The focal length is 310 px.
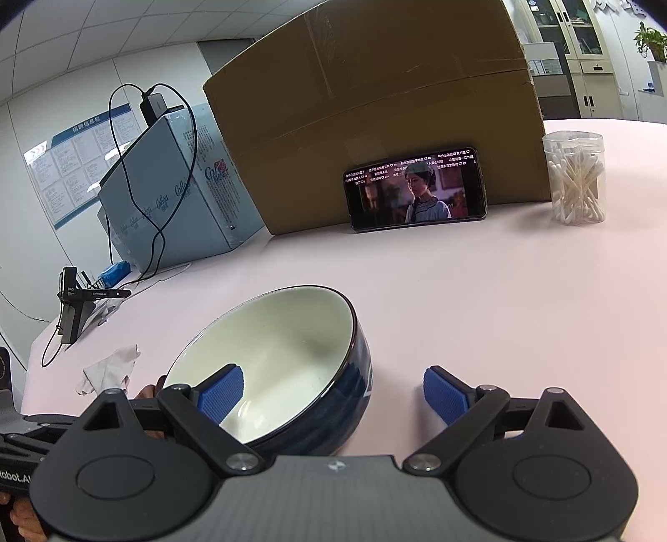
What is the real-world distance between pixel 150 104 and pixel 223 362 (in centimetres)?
66.2

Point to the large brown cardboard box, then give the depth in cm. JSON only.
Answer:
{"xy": [375, 104], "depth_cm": 31.1}

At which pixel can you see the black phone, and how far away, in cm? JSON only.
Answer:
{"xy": [415, 190], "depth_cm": 33.8}

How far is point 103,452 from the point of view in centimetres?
5.0

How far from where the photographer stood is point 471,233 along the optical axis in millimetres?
292

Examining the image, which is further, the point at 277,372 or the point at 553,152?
the point at 553,152

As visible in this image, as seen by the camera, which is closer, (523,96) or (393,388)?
(393,388)

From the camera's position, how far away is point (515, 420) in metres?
0.083

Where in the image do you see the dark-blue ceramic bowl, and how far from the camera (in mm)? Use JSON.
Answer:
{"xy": [292, 367], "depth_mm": 187}

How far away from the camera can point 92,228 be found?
217.1 centimetres

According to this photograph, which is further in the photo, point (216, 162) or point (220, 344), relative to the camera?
point (216, 162)

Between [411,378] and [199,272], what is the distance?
48.6cm

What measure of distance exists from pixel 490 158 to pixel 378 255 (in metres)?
0.170

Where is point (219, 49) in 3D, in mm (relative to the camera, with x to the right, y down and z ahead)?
(-1597, -3433, 3102)

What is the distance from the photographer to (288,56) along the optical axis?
1.019 feet

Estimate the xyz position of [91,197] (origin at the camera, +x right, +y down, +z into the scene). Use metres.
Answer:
(-2.243, -0.909, 2.122)

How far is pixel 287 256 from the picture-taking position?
1.393ft

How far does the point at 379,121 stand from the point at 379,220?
4.84 inches

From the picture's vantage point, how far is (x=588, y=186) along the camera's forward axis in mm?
207

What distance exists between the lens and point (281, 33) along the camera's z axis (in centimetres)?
29.2
